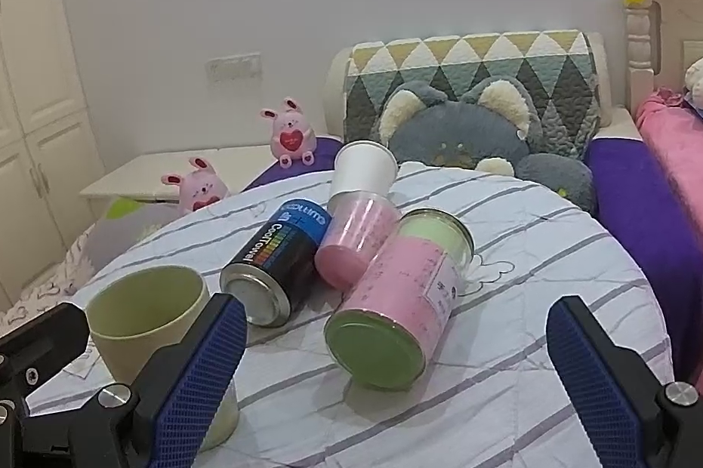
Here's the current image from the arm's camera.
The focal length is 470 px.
Prompt: With a depth crop keeping only points farther than some threshold, which of the blue-black can seen at (x=269, y=275) or the white cup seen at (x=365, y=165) could be kept while the other is removed?
A) the white cup
B) the blue-black can
Response: A) the white cup

Prompt: In a top-to-bottom list of what's in the photo, would the white cup be placed ahead of the green-and-pink can seen at (x=386, y=329)?
A) no
B) yes
Response: B) yes

Prompt: If the green-and-pink can seen at (x=386, y=329) were stacked directly on top of the blue-black can seen at (x=269, y=275), which way would the green-and-pink can seen at (x=386, y=329) have to shift sideways in the image: right or left?
A) right
B) left
Response: B) left

Prompt: Sweeping your eyes right to left across the picture, which one do you see second, the green-and-pink can seen at (x=386, y=329) or the blue-black can seen at (x=269, y=275)?
A) the blue-black can
B) the green-and-pink can
Response: A) the blue-black can

Prompt: Towing the white cup and the blue-black can seen at (x=269, y=275) away from the lens together, is the blue-black can seen at (x=269, y=275) the trailing one?
A) no
B) yes
Response: B) yes

